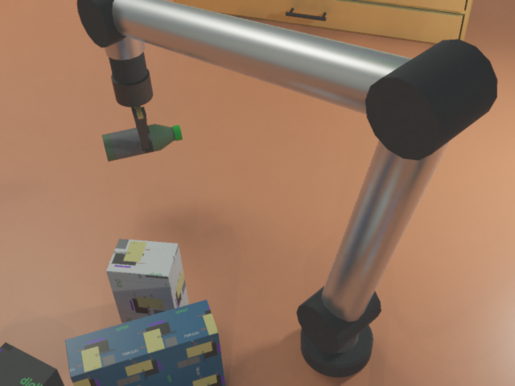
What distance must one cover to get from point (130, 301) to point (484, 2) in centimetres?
139.7

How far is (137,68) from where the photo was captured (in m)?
1.098

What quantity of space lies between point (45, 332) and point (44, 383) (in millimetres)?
172

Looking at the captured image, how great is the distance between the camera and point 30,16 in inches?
75.34

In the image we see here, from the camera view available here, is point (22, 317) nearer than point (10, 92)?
Yes

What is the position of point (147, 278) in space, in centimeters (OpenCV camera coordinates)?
(-16.6, 13.0, 99.0)

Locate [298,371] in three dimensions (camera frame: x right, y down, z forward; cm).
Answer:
(6.4, 28.1, 103.1)

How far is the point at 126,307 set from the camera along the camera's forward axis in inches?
41.36

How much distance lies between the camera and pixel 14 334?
1100 mm

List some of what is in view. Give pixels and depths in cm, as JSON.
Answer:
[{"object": "box", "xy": [146, 278], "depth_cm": 99.0}]

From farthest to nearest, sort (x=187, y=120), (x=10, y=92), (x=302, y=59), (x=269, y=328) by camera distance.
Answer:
1. (x=10, y=92)
2. (x=187, y=120)
3. (x=269, y=328)
4. (x=302, y=59)

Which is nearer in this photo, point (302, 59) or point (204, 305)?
point (302, 59)

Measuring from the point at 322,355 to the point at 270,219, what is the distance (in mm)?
340

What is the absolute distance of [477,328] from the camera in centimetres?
107.7

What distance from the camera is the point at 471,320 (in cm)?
108.9

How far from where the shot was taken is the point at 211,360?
0.915 m

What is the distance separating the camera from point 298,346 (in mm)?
1063

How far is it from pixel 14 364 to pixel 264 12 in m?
1.201
